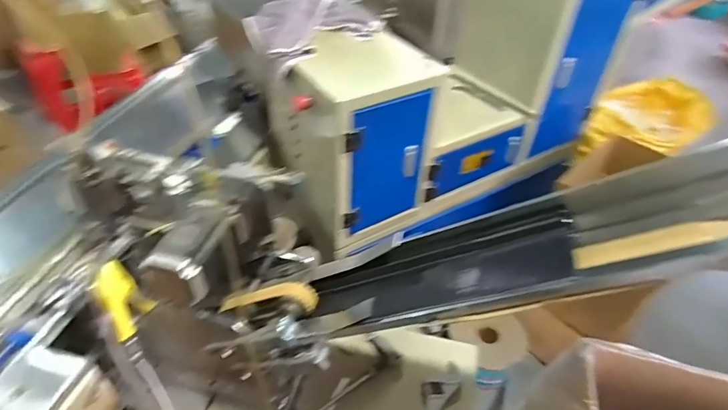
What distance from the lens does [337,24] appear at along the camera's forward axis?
1.10 metres

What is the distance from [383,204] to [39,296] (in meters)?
0.77

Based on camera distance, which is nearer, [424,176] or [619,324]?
[424,176]

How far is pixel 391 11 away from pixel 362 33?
0.21m

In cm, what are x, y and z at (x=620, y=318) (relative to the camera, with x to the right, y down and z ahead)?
(78.8, 34.8, 138.7)

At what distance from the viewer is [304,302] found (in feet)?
2.33

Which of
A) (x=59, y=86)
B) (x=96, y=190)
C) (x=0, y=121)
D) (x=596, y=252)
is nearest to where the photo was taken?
(x=596, y=252)

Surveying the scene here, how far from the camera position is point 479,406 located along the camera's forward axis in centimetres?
125.9

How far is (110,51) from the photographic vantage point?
2456 millimetres

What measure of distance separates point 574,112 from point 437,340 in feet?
3.23

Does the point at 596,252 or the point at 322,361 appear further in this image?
the point at 322,361

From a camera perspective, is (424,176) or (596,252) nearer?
(596,252)

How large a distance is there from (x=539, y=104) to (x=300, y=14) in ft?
2.32

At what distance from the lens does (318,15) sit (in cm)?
115.5

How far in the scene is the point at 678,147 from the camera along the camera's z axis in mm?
1522

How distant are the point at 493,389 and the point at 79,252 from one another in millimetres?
1071

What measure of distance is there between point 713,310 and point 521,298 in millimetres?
1488

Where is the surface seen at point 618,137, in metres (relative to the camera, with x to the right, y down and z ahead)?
(0.841, -0.222, 1.487)

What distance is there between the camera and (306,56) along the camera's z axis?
3.235 ft

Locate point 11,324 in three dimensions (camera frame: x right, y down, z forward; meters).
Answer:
(-0.615, 0.209, 0.786)

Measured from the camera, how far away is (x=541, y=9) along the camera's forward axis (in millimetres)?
1165

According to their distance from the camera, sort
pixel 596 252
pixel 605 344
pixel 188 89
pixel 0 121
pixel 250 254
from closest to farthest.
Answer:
pixel 596 252
pixel 605 344
pixel 250 254
pixel 188 89
pixel 0 121

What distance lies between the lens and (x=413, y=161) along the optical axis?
1101 millimetres
